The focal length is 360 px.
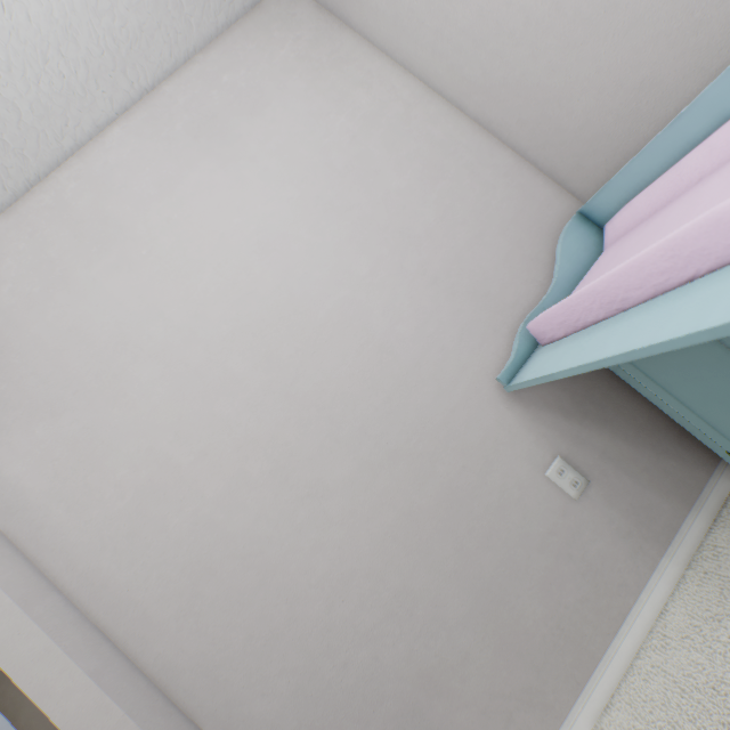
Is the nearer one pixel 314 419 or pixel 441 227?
pixel 314 419

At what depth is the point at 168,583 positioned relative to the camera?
1082 millimetres

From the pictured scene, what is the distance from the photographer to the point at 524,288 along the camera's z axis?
1.32m

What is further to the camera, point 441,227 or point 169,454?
point 441,227

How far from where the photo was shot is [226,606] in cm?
108

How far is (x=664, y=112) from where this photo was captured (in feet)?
3.35

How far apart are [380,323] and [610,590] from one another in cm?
112

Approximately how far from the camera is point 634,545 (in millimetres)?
1178

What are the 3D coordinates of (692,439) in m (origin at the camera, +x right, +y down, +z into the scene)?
(1.13, 0.26, 1.25)

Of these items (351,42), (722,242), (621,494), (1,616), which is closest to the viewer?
(722,242)

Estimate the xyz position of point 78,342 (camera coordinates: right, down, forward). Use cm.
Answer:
(-94, -7, 120)

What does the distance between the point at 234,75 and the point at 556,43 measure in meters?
1.14

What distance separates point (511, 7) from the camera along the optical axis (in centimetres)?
107

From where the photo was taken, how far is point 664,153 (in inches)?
37.8

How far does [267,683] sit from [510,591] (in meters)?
0.77

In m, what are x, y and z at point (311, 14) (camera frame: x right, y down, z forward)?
(-0.22, -1.44, 1.49)

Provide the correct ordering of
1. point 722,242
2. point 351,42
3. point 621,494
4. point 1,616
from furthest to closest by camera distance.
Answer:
1. point 351,42
2. point 621,494
3. point 1,616
4. point 722,242

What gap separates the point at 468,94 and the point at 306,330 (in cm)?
108

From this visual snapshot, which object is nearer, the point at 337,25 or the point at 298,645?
the point at 298,645

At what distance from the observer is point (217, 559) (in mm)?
1101

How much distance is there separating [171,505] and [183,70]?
1.60 metres

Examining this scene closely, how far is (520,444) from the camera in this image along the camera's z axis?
1.22 m

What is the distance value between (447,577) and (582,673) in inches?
19.1
